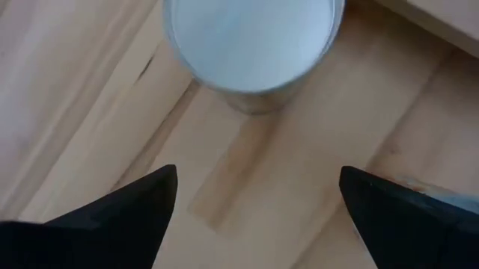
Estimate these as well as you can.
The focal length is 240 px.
displacement to the silver-lidded can, fingertip origin, gripper axes
[cm] Round it. Count left and up and forward as positive.
[1, 6, 0]
